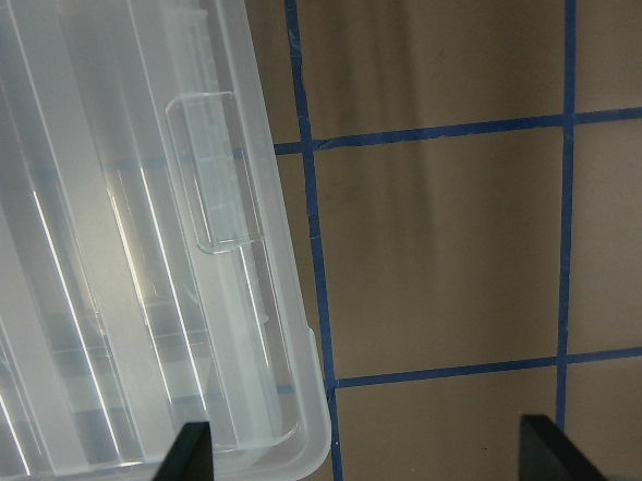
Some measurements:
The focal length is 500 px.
Who's closer to the camera, the spot at (379,280) or the spot at (293,453)? spot at (293,453)
Is distance camera to the spot at (279,209) smaller than 6.4 inches? Return a boolean. false
Depth order question: does the spot at (589,55) come after the spot at (265,136) going away from the camera? Return a boolean. true
